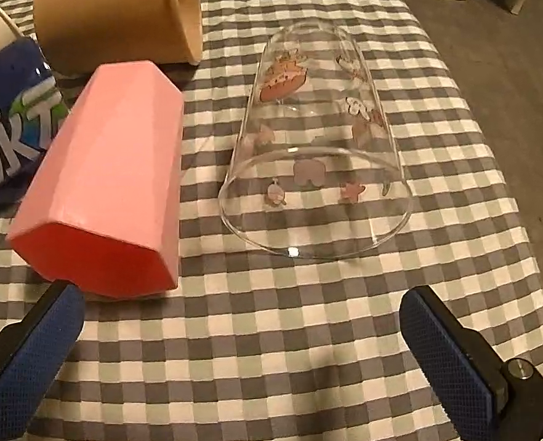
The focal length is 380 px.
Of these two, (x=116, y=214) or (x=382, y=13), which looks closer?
(x=116, y=214)

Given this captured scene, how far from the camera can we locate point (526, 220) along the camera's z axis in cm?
75.9

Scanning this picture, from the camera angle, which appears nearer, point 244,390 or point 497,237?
point 244,390

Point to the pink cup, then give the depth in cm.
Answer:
(108, 187), 11.5 cm

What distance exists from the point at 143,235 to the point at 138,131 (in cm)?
4.4

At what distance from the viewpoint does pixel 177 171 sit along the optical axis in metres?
0.155

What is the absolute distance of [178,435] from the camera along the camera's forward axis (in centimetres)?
13.5

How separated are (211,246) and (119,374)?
0.072m

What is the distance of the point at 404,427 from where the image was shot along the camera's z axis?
0.456 ft

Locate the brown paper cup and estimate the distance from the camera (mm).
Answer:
(120,9), 154 mm

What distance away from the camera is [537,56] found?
1.035 metres

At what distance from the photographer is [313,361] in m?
0.152

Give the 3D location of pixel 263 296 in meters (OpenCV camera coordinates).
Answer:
(-0.003, 0.033, 0.163)

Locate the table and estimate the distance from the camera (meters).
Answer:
(244, 378), 0.147 meters

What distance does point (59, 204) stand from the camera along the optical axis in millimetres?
104

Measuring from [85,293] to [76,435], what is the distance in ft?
0.220

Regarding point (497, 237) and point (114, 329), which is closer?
point (114, 329)

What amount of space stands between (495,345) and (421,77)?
6.69 inches

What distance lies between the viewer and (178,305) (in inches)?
6.25

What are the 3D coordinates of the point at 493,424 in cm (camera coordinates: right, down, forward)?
(4.7, 4.5, 6.2)

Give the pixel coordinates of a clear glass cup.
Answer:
(318, 144)
